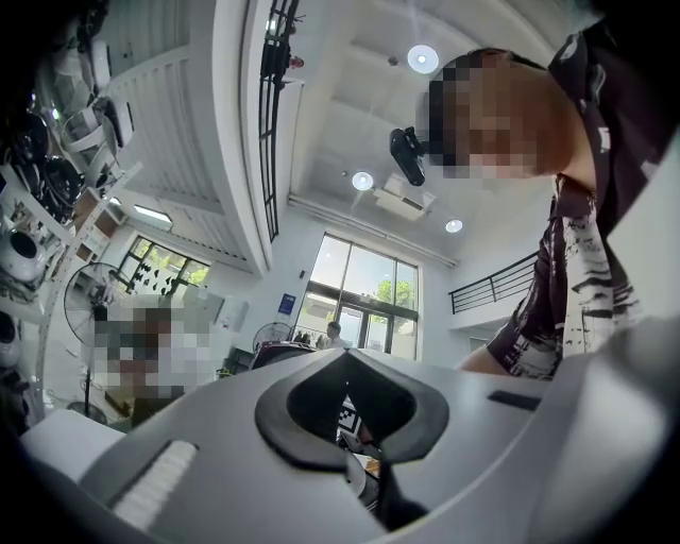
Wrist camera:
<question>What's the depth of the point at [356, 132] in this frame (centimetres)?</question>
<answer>324.5</answer>
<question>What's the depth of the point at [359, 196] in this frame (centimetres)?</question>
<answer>439.9</answer>
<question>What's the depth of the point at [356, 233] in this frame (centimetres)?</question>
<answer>511.9</answer>
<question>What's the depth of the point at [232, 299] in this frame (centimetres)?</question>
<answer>300.9</answer>
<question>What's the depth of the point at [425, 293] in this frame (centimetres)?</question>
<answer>483.7</answer>
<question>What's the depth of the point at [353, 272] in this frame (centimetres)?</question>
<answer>476.9</answer>
